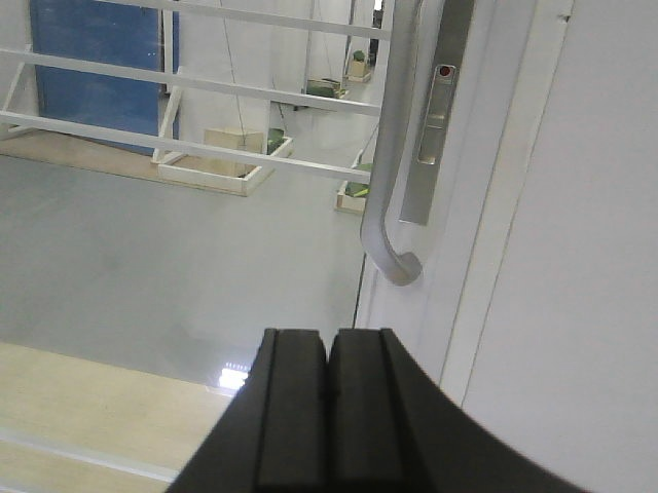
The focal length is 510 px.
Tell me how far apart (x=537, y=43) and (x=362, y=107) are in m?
0.159

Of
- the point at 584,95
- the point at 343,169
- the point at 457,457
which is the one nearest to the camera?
the point at 457,457

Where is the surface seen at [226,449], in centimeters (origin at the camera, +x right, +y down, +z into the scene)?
(-1.5, 3.3, 7.7)

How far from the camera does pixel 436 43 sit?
445 mm

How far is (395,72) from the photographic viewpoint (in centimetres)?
41.6

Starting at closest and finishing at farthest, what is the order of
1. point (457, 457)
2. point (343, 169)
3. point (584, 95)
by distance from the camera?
1. point (457, 457)
2. point (584, 95)
3. point (343, 169)

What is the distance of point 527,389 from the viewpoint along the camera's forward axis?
555 mm

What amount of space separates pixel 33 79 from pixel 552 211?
537mm

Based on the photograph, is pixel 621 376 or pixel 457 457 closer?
pixel 457 457

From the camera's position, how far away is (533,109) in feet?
1.477

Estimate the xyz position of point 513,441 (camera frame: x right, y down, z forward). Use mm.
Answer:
(210, 238, 580)

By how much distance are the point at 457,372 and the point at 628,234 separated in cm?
22.0

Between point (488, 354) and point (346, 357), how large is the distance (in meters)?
0.485

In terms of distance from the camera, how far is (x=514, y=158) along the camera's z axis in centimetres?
46.6

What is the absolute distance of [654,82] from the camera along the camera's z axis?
431mm

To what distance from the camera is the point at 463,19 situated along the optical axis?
0.434 meters

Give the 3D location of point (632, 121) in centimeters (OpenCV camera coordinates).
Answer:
(26.5, -9.5, 44.6)

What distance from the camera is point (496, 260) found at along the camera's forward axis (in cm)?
50.3

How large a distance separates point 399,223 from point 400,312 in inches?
3.92

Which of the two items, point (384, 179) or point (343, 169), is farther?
point (343, 169)

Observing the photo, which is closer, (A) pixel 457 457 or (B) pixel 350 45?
(A) pixel 457 457

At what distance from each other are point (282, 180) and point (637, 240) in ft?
1.135

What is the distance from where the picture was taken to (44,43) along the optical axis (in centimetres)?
51.7
